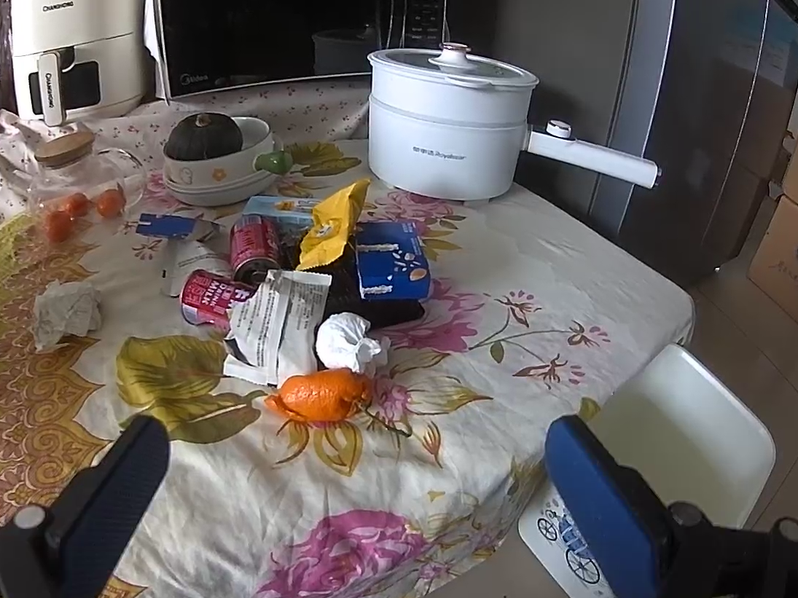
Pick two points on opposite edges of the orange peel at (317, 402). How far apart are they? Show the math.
Physical size ≈ 3.7 cm
Edges: (317, 371), (317, 422)
Size in pixels = 422 - 371 = 51 px
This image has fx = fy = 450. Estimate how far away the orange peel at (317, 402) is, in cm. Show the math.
Depth = focal length × physical size / size in pixels = 450 × 3.7 / 51 = 32.6 cm
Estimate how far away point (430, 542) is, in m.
0.275
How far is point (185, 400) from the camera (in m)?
0.328
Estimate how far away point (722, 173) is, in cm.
68.8
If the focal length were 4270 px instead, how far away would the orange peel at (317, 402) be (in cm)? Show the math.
Depth = focal length × physical size / size in pixels = 4270 × 3.7 / 51 = 309.8 cm
